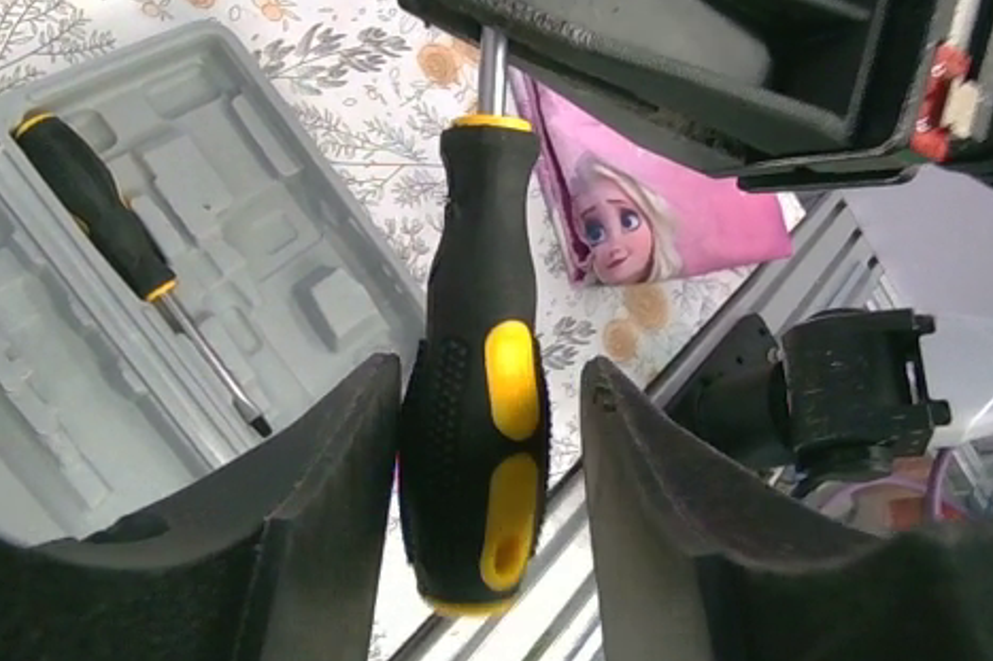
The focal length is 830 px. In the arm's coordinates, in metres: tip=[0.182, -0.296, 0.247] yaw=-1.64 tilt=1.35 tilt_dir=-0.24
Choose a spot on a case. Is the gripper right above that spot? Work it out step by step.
Case: pixel (7, 396)
Where the gripper would land: (485, 374)
Offset right in the image ≈ -0.053 m
Offset up in the image ≈ 0.035 m, ignoring height (the point only appears below the landing spot because of the viewpoint)
Image right, in the arm's axes = (cos(yaw), sin(yaw)) = (cos(-1.64), sin(-1.64)) = (-0.069, -0.998)
Image up, in the arm's axes = (-sin(yaw), cos(yaw)) = (0.998, -0.069)
Move = offset right · image right + offset up · image up = -0.053 · (-0.069, -0.998) + 0.035 · (0.998, -0.069) = (0.039, 0.050) m
Target = tip + move = (0.182, -0.296) + (0.039, 0.050) = (0.221, -0.246) m
Distance to move = √(0.039² + 0.050²) = 0.063 m
Lined up (within 0.02 m)? 0.063 ≥ 0.02, so no
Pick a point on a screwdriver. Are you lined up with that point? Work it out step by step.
Screwdriver: pixel (475, 407)
Where the gripper would land: (485, 374)
Offset right in the image ≈ -0.010 m
Offset up in the image ≈ -0.010 m
Image right, in the arm's axes = (cos(yaw), sin(yaw)) = (cos(-1.64), sin(-1.64)) = (-0.069, -0.998)
Image up, in the arm's axes = (-sin(yaw), cos(yaw)) = (0.998, -0.069)
Move = offset right · image right + offset up · image up = -0.010 · (-0.069, -0.998) + (-0.010) · (0.998, -0.069) = (-0.009, 0.011) m
Target = tip + move = (0.182, -0.296) + (-0.009, 0.011) = (0.173, -0.285) m
Distance to move = √((-0.009)² + 0.011²) = 0.014 m
Lined up (within 0.02 m)? 0.014 < 0.02, so yes
